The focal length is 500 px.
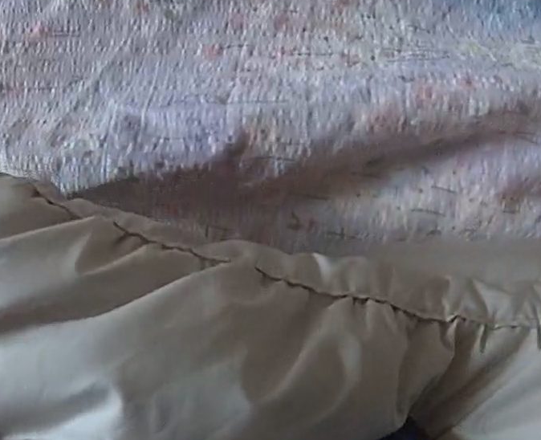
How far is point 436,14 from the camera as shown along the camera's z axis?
13.4cm

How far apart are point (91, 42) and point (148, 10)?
0.020m

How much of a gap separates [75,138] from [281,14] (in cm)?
7.1

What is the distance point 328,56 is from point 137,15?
5.8 cm

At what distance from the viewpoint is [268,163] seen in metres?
0.134

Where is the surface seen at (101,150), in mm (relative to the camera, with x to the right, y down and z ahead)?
(-47, -21, 134)

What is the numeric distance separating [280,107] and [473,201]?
0.197ft

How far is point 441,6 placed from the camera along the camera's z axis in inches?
5.28

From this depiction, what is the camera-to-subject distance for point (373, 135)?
130 millimetres

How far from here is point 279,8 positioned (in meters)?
0.137

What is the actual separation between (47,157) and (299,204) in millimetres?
75

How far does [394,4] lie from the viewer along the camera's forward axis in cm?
13.5

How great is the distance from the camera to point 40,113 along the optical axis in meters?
0.138

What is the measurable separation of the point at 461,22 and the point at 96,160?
11.6 cm

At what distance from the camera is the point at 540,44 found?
127 mm

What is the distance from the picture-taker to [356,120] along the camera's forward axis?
129 mm

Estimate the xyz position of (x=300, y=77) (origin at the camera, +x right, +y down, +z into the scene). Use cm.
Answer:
(0.9, -3.9, 13.3)

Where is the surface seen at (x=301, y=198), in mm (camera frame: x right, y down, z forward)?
(9, -6, 142)
